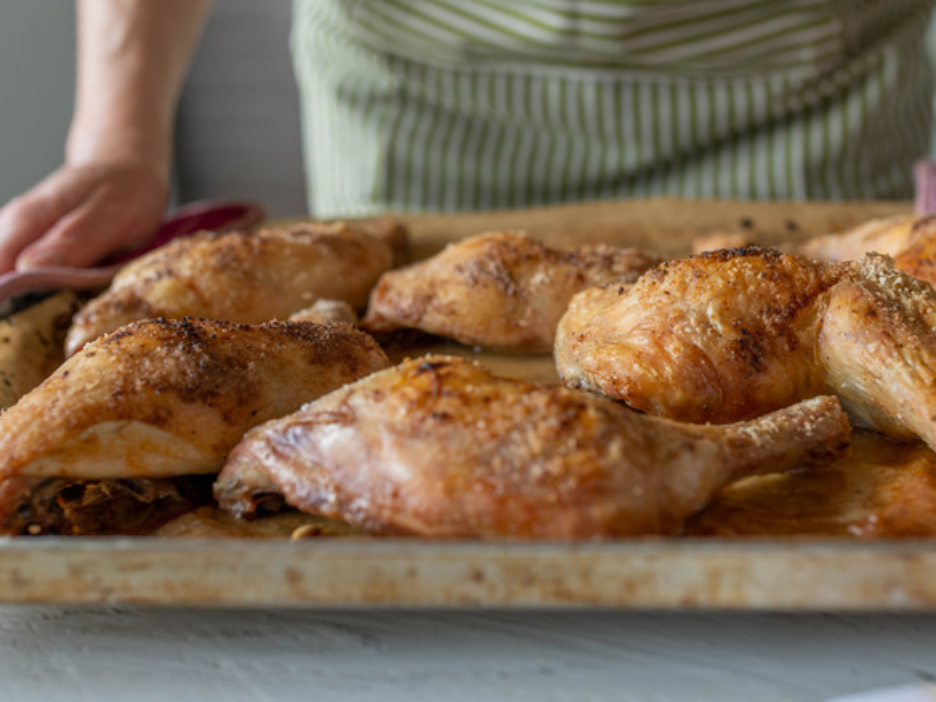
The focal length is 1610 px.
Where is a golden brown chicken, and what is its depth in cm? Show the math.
Location: (508, 457)
Edge pixels: (225, 467), (845, 443)
Apparent size = √((845 − 225)² + (467 − 443)²) = 620 px
Real size ≈ 22.0 cm
Distance = focal length × real size / apparent size = 1610 × 22.0 / 620 = 57.1 cm
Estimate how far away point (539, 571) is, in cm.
53.1
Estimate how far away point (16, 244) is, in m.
0.823
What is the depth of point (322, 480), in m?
0.577
